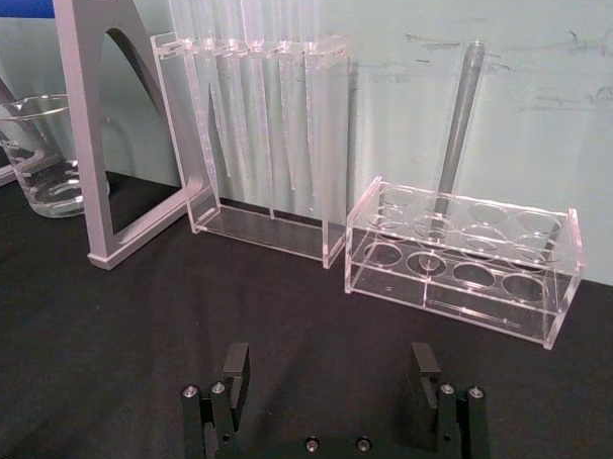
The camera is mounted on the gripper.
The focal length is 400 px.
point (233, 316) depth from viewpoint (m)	0.311
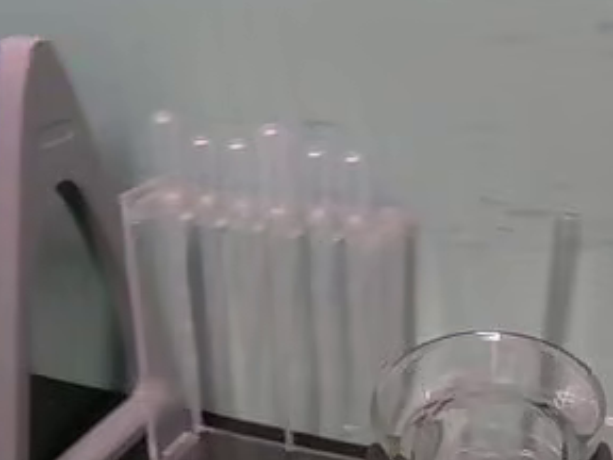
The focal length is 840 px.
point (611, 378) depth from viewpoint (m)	0.469
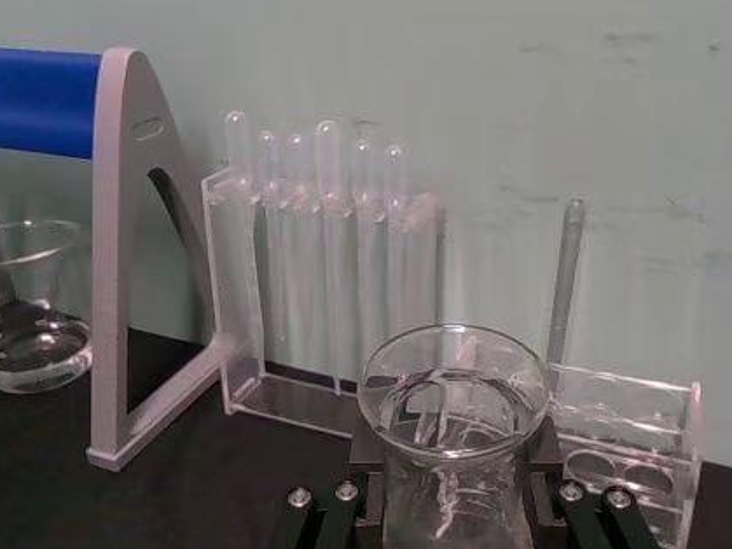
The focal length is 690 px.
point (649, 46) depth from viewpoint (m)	0.378
